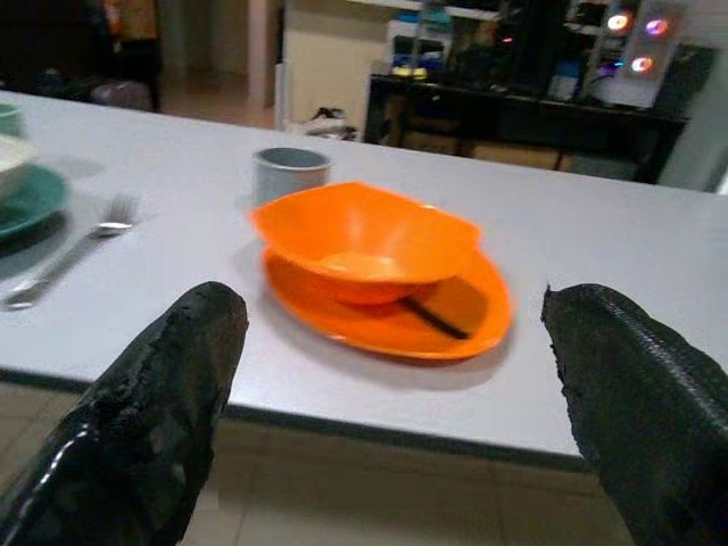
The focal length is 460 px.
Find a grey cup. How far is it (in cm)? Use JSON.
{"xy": [291, 173], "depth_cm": 43.9}
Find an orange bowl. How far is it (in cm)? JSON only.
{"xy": [365, 240], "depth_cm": 43.1}
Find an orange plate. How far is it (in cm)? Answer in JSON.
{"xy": [478, 314], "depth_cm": 38.0}
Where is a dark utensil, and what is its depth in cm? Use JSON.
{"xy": [431, 319], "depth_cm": 36.8}
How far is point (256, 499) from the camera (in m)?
0.879
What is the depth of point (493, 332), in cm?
35.6
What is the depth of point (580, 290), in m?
0.090
